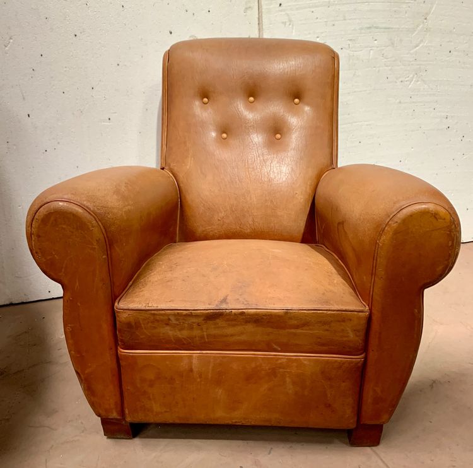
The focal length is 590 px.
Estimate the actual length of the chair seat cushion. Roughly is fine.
About 51 centimeters.

